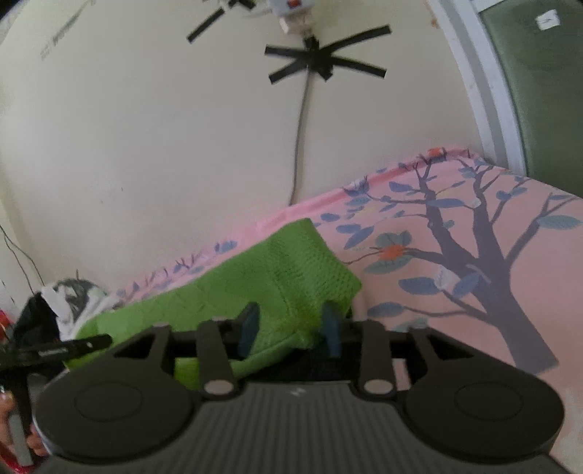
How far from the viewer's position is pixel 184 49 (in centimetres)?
39.3

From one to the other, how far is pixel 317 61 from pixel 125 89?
1.343ft

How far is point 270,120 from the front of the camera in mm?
438

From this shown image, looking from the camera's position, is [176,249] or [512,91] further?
[176,249]

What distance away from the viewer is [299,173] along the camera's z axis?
466mm

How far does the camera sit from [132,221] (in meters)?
0.530

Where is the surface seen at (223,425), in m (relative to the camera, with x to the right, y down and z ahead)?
(-0.016, 0.035, 0.044)

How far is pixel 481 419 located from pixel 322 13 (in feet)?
1.784

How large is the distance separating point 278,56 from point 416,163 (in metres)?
0.306

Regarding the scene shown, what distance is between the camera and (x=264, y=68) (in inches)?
15.87

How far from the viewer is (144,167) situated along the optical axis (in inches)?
19.08

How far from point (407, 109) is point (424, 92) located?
1.84 inches

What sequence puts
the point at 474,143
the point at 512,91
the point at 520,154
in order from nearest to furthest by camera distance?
the point at 512,91, the point at 520,154, the point at 474,143

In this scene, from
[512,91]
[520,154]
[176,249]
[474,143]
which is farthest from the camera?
[176,249]

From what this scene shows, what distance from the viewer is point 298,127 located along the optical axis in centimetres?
43.7

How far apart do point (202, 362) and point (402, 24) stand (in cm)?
53.8

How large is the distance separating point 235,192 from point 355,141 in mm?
234

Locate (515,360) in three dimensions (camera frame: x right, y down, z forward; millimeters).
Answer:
(105, 56, 97)

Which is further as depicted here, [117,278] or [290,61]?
[117,278]

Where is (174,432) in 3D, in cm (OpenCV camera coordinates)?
(-2.5, 3.6, 3.9)

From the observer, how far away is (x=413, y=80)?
1.231ft

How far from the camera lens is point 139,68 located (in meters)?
0.403
